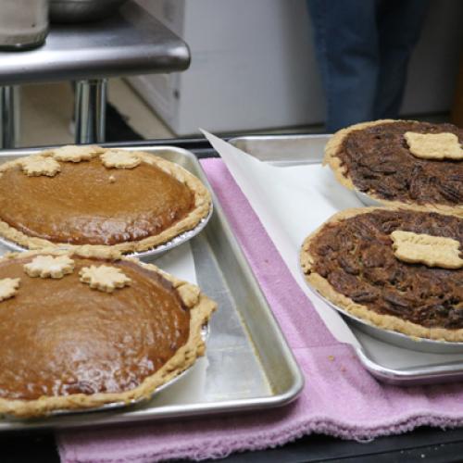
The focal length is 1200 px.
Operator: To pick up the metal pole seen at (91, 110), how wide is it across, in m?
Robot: Best guess: 0.046 m.
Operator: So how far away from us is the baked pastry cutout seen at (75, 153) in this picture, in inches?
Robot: 58.2 in, roughly.
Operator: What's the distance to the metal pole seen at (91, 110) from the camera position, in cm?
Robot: Maybe 192.5 cm.
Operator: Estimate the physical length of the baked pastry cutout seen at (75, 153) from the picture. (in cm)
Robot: Roughly 6.5 cm.
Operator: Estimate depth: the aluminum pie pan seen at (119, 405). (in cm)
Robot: Depth: 112.0 cm.
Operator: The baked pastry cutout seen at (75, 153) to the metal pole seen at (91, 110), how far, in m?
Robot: Estimated: 0.459 m.
